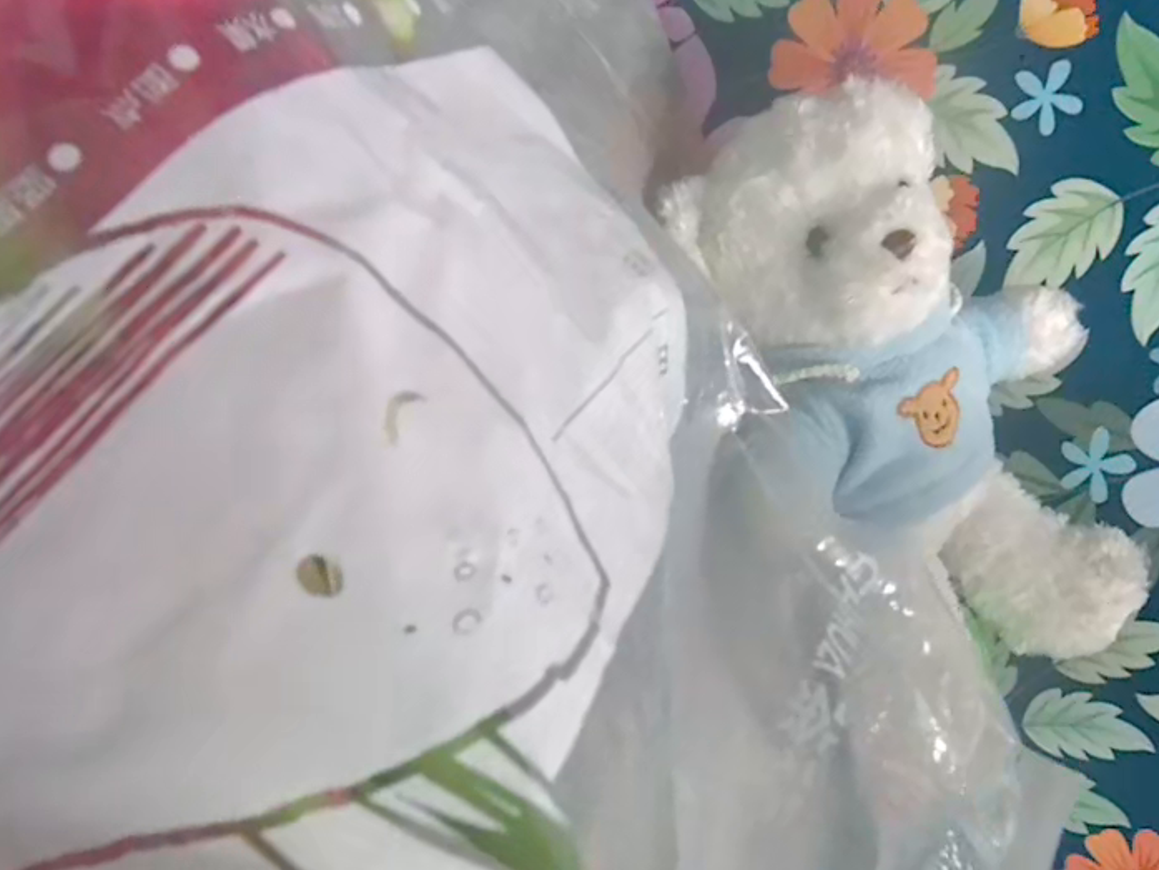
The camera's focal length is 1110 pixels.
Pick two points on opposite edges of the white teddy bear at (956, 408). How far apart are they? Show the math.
Real size ≈ 31.3 cm
Opposite edges: (768, 109), (1106, 645)
Size in the image = √((1106 − 768)² + (645 − 109)²) = 634 px
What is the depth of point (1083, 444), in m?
0.633
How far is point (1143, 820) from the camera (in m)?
0.705
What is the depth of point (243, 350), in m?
0.116
